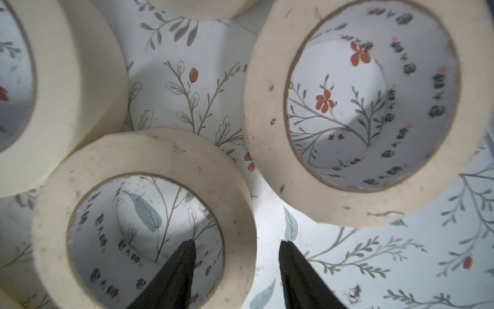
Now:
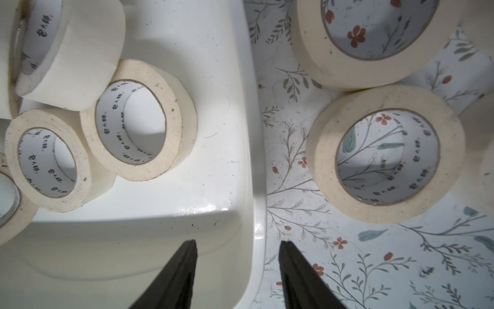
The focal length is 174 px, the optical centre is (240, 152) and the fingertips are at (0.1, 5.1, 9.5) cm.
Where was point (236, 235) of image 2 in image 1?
out of view
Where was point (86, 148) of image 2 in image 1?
out of view
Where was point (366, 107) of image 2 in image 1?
[61, 207]
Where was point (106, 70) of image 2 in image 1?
out of view
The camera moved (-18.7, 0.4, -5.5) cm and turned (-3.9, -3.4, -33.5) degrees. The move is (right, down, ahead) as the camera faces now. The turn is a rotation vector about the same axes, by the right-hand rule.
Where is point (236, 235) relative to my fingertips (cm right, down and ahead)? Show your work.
Same point in image 1: out of view, so can't triangulate
Depth ≈ 20.4 cm
Right of the camera ≈ -0.5 cm
Down from the camera ≈ 9.1 cm
Offset = (right, down, depth) − fingertips = (-0.5, 9.1, 20.4) − (0.1, 5.1, 9.5) = (-0.6, 4.0, 10.9) cm
Between the fingers? no
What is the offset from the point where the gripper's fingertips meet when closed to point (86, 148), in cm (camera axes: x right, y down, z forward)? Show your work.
Same point in image 1: out of view, so can't triangulate
Depth ≈ 19.6 cm
Right of the camera ≈ -17.4 cm
Down from the camera ≈ -0.3 cm
Offset = (right, down, depth) − fingertips = (-17.4, -0.3, 19.6) − (0.1, 5.1, 9.5) = (-17.5, -5.4, 10.1) cm
Between the fingers? no
